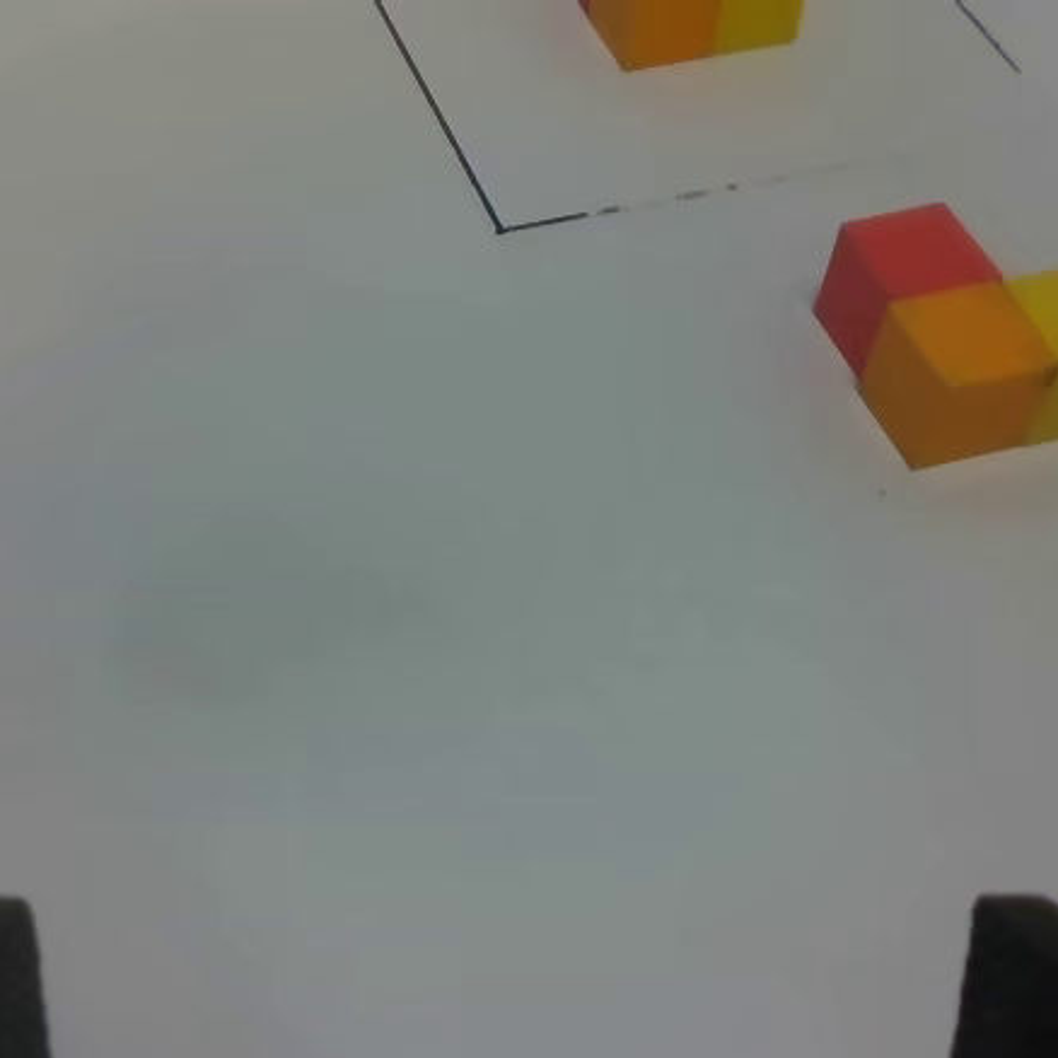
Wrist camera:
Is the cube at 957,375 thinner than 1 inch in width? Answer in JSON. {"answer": false}
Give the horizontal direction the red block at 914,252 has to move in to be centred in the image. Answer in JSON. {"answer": "left"}
